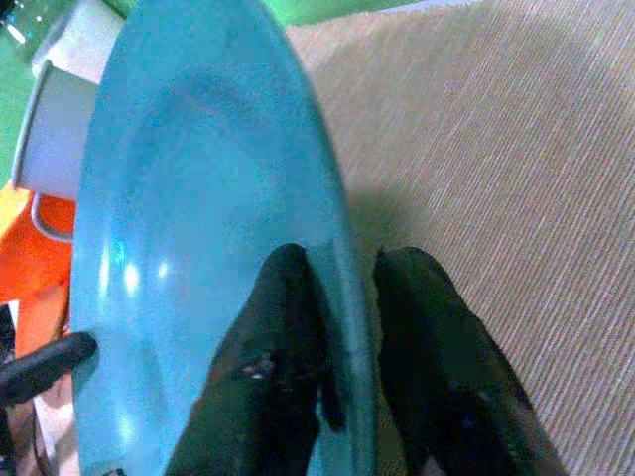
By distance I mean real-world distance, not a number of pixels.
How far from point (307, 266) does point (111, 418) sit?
0.586ft

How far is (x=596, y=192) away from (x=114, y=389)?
0.228m

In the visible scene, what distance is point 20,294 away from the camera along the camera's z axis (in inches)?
14.37

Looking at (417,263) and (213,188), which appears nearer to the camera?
(417,263)

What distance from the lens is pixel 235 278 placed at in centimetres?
13.4

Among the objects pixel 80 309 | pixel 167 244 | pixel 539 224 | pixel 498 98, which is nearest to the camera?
pixel 539 224

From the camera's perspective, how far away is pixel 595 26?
0.138 m

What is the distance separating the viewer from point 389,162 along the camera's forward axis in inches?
6.60

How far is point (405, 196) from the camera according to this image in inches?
6.11

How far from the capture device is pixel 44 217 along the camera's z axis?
27.6 centimetres

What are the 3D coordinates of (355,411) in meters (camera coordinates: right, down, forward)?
(0.006, 0.029, 0.065)

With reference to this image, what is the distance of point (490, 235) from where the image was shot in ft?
0.422

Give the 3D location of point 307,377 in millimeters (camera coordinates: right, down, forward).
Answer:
(-2, 23, 64)

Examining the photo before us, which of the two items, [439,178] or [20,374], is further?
[20,374]

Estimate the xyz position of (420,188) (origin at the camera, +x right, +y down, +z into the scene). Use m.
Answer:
(0.039, -0.016, 0.153)

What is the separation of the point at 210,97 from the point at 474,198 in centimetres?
9.4

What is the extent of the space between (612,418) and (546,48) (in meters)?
0.122

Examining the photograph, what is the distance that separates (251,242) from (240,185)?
0.019 metres

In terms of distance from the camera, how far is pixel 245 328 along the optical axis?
0.224 feet

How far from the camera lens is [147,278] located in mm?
208

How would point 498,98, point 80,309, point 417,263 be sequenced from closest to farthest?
point 417,263 < point 498,98 < point 80,309

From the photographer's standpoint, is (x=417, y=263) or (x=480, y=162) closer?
(x=417, y=263)

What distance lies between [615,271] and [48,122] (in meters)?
0.271
